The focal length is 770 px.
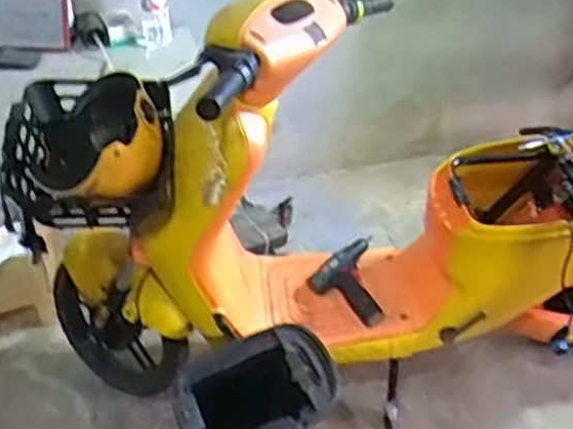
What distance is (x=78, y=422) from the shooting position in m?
1.785

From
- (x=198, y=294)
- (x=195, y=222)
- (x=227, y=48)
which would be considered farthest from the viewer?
(x=198, y=294)

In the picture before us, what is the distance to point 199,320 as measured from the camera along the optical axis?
5.311 feet

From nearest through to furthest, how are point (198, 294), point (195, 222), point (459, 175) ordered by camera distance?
1. point (195, 222)
2. point (198, 294)
3. point (459, 175)

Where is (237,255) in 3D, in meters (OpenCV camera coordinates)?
(-0.113, 0.094, 1.786)

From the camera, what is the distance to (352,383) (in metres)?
1.834

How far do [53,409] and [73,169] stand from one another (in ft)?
2.243

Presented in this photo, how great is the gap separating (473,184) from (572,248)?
286 millimetres

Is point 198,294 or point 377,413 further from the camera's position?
point 377,413

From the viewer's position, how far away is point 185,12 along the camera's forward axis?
2.169 meters

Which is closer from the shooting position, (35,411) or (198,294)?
(198,294)

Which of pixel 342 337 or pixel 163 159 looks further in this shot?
pixel 342 337

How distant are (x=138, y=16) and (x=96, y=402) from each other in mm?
1037

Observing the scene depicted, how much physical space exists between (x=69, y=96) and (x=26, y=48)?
704mm

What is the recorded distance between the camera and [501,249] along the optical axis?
1.597 m

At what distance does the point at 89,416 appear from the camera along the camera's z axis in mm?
1803

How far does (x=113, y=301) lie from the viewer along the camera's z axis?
66.52 inches

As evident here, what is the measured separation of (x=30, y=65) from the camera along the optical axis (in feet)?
6.804

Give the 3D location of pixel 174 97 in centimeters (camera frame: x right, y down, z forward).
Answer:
(-21.9, -22.9, 152.2)

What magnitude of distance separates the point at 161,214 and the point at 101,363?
0.714 metres

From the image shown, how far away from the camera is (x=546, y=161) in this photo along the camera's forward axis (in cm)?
171.2

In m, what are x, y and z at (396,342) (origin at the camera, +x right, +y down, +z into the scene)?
(0.257, 0.300, 1.817)

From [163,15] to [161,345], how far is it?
2.988 feet
